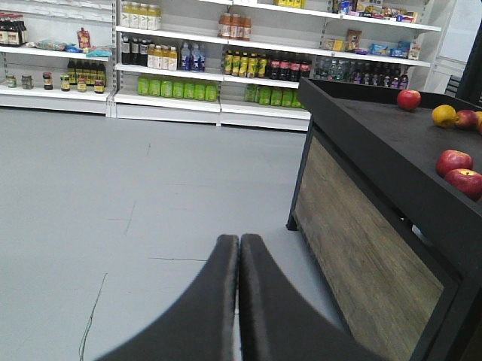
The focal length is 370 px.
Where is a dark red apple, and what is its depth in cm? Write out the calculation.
Location: (468, 119)
Opposite edges: (466, 110), (466, 129)
Size in pixels = 129 - 110 = 19 px
True size ≈ 7.5 cm
Distance from the camera = focal length × true size / size in pixels = 370 × 7.5 / 19 = 146.1 cm
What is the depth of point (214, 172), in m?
2.41
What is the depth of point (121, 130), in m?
2.90
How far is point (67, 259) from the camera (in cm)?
149.4
